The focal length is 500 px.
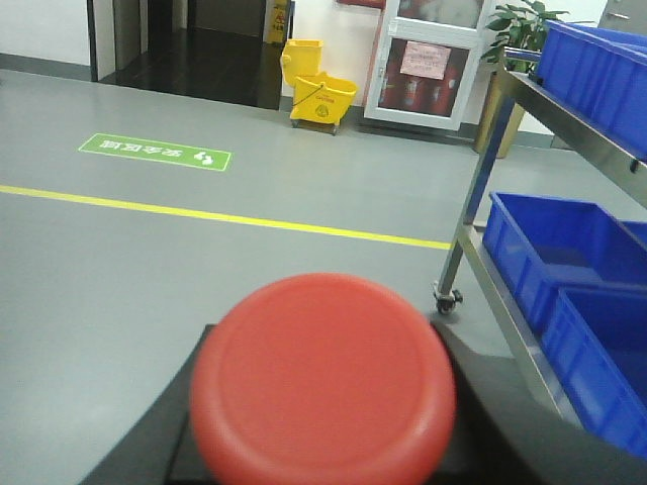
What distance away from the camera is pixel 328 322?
0.291ft

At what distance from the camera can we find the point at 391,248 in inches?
87.29

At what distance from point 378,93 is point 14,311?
261.8 cm

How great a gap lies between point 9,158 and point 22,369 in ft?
4.79

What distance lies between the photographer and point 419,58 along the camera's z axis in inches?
130.56

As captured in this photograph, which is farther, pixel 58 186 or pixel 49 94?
pixel 49 94

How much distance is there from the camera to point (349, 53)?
3498 mm

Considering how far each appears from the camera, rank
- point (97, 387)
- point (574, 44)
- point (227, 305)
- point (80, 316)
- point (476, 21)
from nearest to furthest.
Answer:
point (574, 44) → point (97, 387) → point (80, 316) → point (227, 305) → point (476, 21)

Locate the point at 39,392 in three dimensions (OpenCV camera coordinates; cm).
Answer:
(-72.6, 42.7, 128.7)

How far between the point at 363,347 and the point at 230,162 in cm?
276.2

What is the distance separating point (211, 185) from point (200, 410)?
2.47 m

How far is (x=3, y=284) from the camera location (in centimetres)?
162.5

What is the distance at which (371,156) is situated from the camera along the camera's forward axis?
10.472ft

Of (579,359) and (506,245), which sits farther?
(506,245)

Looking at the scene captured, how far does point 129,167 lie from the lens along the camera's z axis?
2.52m

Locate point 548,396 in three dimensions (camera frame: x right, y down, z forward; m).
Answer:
(0.462, 0.350, 1.031)

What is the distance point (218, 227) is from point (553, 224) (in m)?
1.30

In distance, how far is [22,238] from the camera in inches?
72.88

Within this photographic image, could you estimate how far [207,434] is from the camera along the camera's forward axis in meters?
0.07

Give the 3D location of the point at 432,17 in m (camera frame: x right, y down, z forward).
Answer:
(0.695, -1.335, 3.205)

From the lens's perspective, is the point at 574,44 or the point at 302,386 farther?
the point at 574,44

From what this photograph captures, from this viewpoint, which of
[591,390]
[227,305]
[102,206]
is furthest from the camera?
[102,206]

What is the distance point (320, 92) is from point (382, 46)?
0.50 metres
